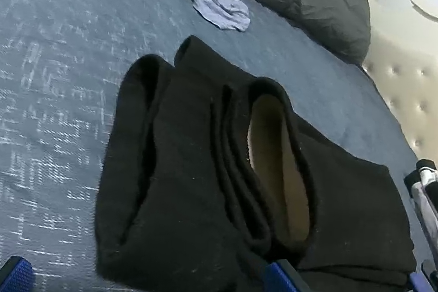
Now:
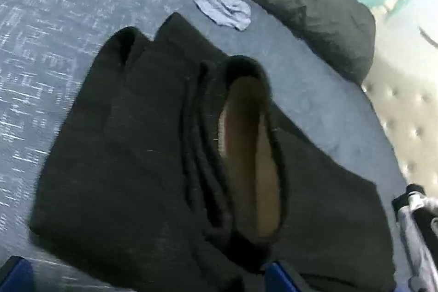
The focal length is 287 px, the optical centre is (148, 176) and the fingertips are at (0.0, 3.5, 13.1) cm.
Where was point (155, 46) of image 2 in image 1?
[179, 74]
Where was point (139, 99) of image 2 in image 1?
[174, 129]
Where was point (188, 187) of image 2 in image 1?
[227, 205]
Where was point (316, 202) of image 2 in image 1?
[337, 200]
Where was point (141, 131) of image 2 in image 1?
[182, 160]
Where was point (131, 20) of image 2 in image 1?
[143, 40]
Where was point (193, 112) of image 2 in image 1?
[223, 134]
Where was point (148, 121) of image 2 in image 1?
[185, 149]
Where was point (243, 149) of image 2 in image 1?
[267, 159]
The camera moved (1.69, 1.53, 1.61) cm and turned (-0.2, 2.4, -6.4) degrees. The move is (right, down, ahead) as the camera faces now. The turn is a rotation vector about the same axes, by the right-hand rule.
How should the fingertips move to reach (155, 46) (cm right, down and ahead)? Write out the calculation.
Match in image 1: (179, 74)
Lens distortion: too large to triangulate
Depth by eye ≈ 17.1 cm
Right of the camera ≈ 0.5 cm
Down from the camera ≈ -8.3 cm
From the fingertips = (right, down, depth) − fingertips = (0.5, -8.3, 17.1) − (0.0, 3.5, 13.1) = (0.5, -11.8, 4.0) cm
If I closed now, would that point be between the fingertips? no
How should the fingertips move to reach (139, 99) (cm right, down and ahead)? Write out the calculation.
Match in image 1: (174, 129)
Lens distortion: small
Without the rotation = (174, 129) rotated by (0.2, -2.4, 6.4) degrees = (167, 131)
Shift in y = 131 − 99 = 32 px
Pixels from centre = 131 − 176 = -45 px
Depth = (focal length × move down − pixels from centre × move ahead) / shift = (287 × 1.53 − (-45) × 1.61) / 32 = (439.11 − (-72.45)) / 32 = 511.56 / 32 = 16.0 cm
Right of the camera = (x − centre x) × depth / focal length = (139 − 148) × 16.0 / 287 = -0.5 cm
Down from the camera = (y − centre y) × depth / focal length = (99 − 176) × 16.0 / 287 = -4.3 cm
From the fingertips = (right, down, depth) − fingertips = (-0.5, -4.3, 16.0) − (0.0, 3.5, 13.1) = (-0.5, -7.8, 2.9) cm
If I closed now, would that point be between the fingertips? no
